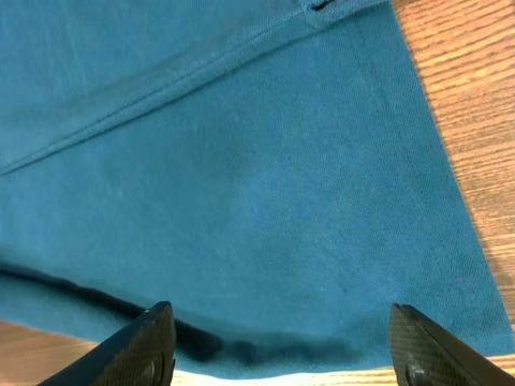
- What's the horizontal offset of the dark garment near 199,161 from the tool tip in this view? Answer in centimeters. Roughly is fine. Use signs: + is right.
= -6
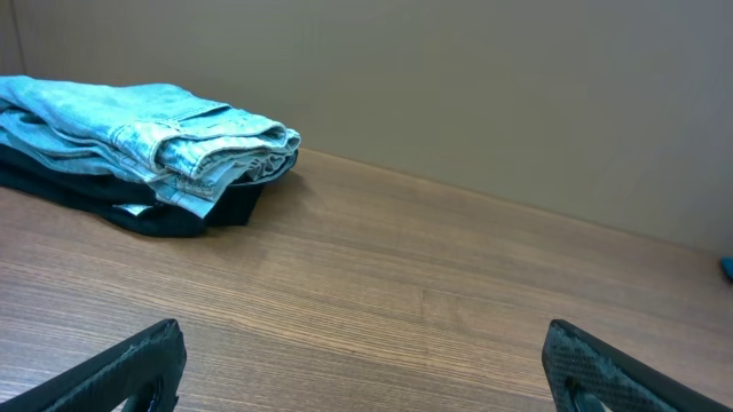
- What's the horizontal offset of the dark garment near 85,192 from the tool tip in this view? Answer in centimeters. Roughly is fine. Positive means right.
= -27
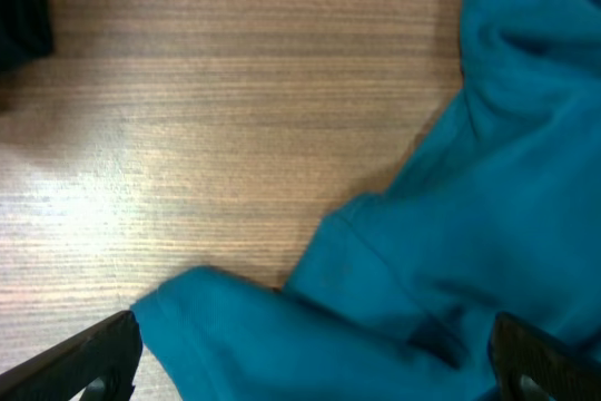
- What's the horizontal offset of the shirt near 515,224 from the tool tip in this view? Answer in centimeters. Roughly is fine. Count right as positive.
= 12
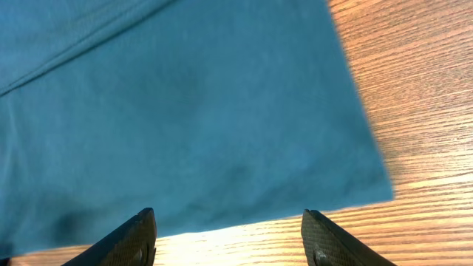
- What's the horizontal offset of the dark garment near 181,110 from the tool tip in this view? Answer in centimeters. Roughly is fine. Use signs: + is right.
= -4
